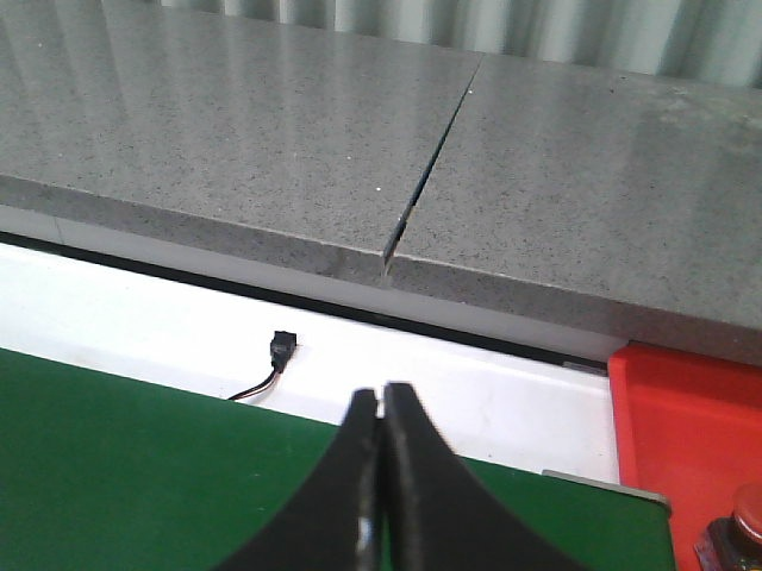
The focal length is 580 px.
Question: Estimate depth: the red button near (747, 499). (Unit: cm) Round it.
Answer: 36

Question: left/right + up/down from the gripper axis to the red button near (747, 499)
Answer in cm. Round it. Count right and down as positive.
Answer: +22, +19

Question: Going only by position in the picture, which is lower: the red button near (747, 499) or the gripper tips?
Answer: the red button near (747, 499)

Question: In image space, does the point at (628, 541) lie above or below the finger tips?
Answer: below

